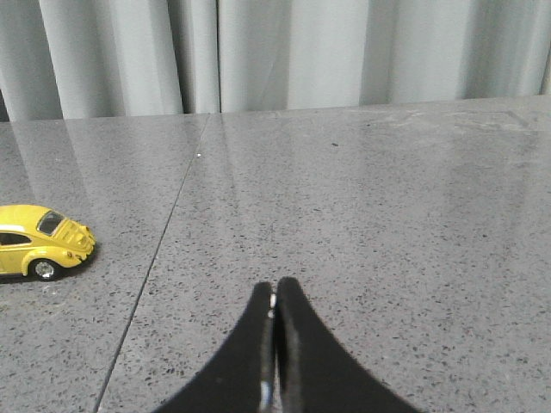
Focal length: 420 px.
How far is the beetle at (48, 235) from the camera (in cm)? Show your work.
True size ≈ 4.9 cm
Edges: (48, 208), (48, 280)
Size in pixels = 280 − 208 = 72 px
Depth = focal length × true size / size in pixels = 420 × 4.9 / 72 = 28.6 cm
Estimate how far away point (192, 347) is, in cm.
22.0
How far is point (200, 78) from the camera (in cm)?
65.4
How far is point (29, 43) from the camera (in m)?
0.66
